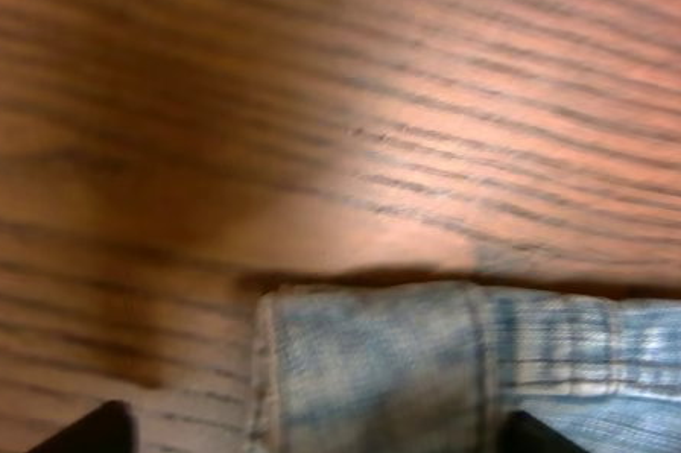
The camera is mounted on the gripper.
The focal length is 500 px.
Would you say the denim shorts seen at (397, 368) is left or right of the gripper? right
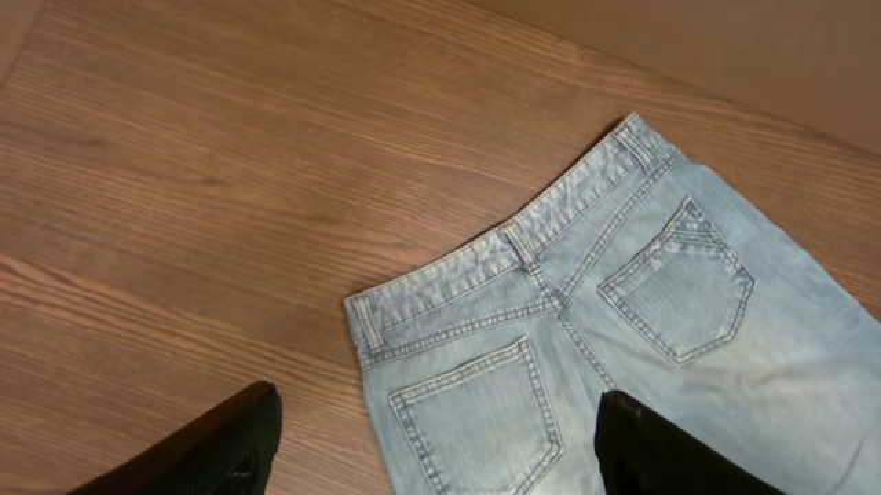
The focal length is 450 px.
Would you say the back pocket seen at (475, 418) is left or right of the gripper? right
